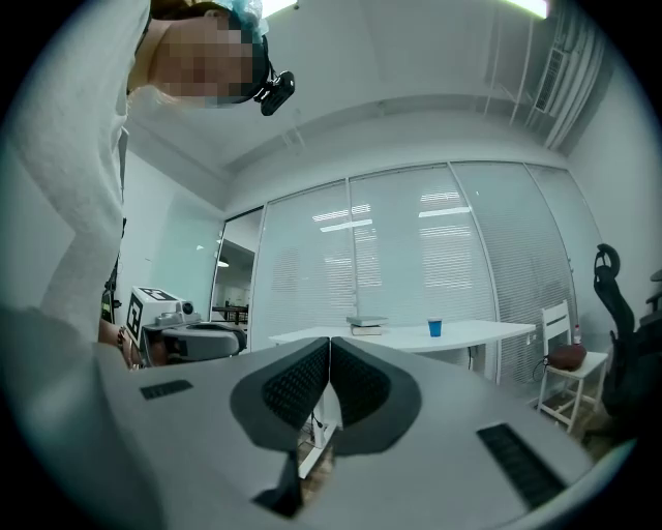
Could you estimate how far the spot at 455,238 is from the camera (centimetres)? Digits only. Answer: 106.1
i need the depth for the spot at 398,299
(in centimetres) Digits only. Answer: 110.6
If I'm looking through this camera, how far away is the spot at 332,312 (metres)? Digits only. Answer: 1.246
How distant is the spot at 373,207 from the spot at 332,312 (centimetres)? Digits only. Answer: 100.4
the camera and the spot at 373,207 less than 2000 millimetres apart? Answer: yes
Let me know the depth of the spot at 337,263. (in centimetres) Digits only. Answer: 134.9
